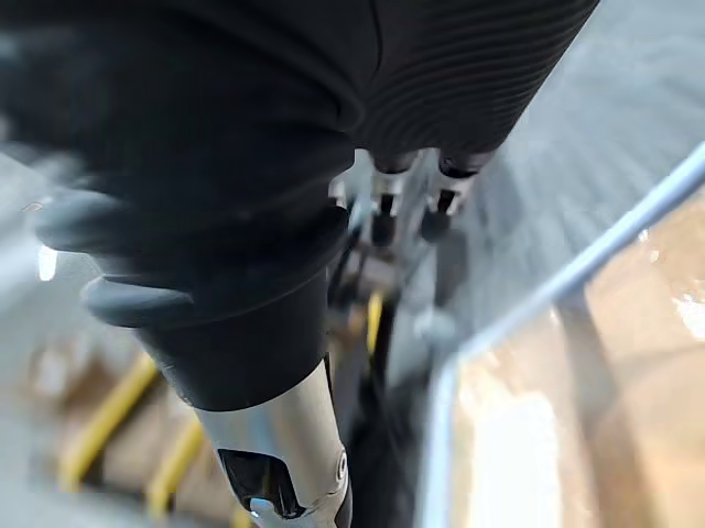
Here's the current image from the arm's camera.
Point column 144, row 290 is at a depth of 6.4 centimetres.
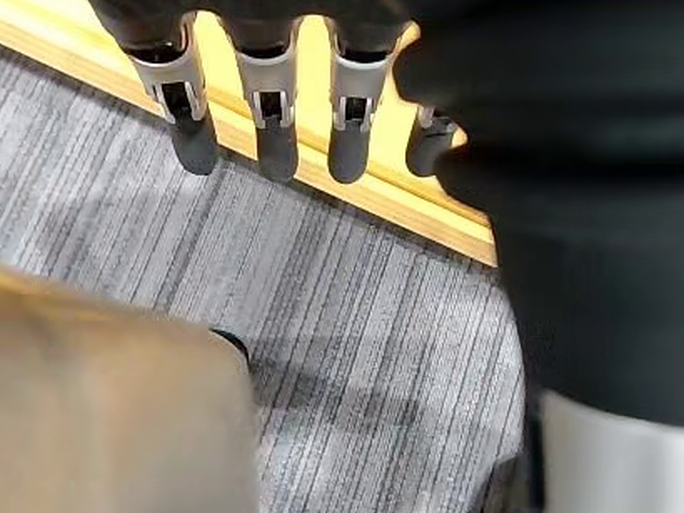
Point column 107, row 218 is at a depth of 47.2 centimetres.
